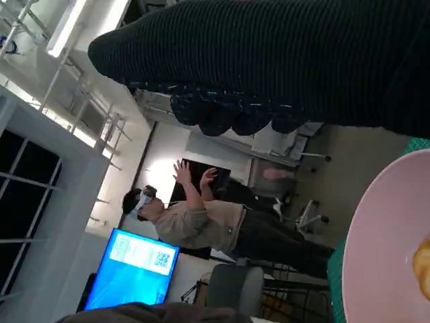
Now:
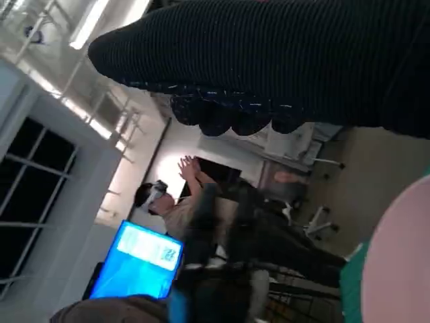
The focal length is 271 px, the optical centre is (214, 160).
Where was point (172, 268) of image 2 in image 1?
[167, 273]
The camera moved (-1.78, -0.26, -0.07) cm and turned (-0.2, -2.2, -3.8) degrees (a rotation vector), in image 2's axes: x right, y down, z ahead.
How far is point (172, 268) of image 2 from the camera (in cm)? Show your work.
Same point in image 1: (167, 273)
Lens distortion: small
With the camera's turn undone = (167, 273) rotated by (0.2, 2.2, 3.8) degrees = (170, 268)
Parallax in x = 170 - 172 = -2 px, too small to triangulate
Depth by eye ≈ 284.5 cm
